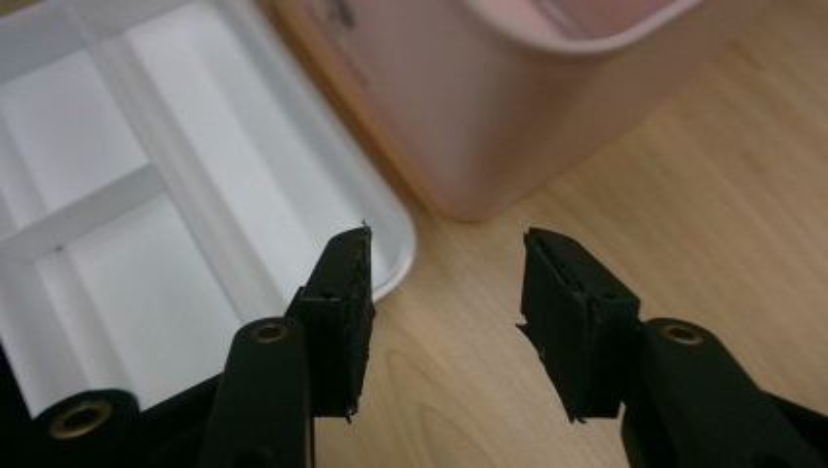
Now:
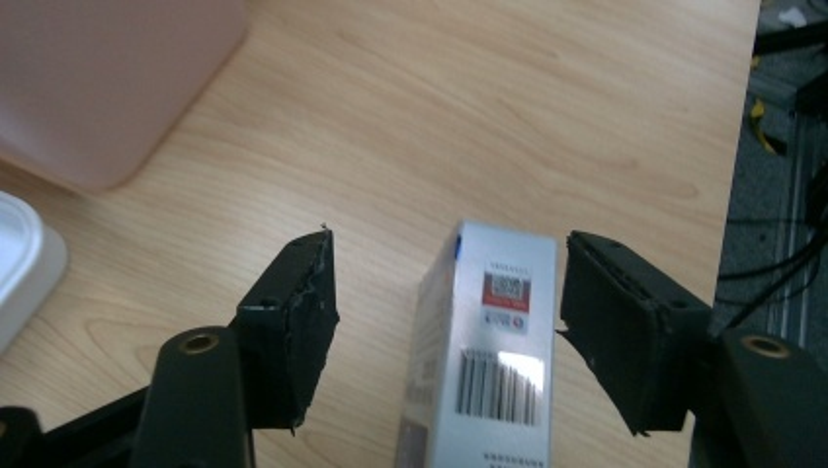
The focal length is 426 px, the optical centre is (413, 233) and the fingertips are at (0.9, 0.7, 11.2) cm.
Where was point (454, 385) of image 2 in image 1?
out of view
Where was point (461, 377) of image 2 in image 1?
out of view
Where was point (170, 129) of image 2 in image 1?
[538, 188]
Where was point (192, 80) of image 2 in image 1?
[583, 147]
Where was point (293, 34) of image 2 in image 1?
[693, 133]
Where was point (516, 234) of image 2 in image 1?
out of view
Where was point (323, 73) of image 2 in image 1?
[707, 190]
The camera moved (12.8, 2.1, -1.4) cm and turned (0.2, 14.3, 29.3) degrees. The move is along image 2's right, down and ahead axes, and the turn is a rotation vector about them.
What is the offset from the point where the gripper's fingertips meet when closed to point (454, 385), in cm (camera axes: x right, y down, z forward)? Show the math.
In image 1: out of view, so can't triangulate
Depth ~ 12.8 cm
Right of the camera = (x - centre x) * depth / focal length = (454 - 413) * 12.8 / 426 = 1.2 cm
Down from the camera = (y - centre y) * depth / focal length = (385 - 233) * 12.8 / 426 = 4.6 cm
From the fingertips = (right, down, depth) - fingertips = (1.2, 4.6, 12.8) - (0.9, 0.7, 11.2) = (0.3, 3.9, 1.6) cm
If I closed now, would that point be between the fingertips? no
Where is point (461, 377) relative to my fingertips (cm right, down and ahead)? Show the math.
In image 1: out of view, so can't triangulate
Depth ~ 12.9 cm
Right of the camera = (x - centre x) * depth / focal length = (461 - 413) * 12.9 / 426 = 1.5 cm
Down from the camera = (y - centre y) * depth / focal length = (377 - 233) * 12.9 / 426 = 4.4 cm
From the fingertips = (right, down, depth) - fingertips = (1.5, 4.4, 12.9) - (0.9, 0.7, 11.2) = (0.6, 3.7, 1.7) cm
If I closed now, would that point be between the fingertips? no
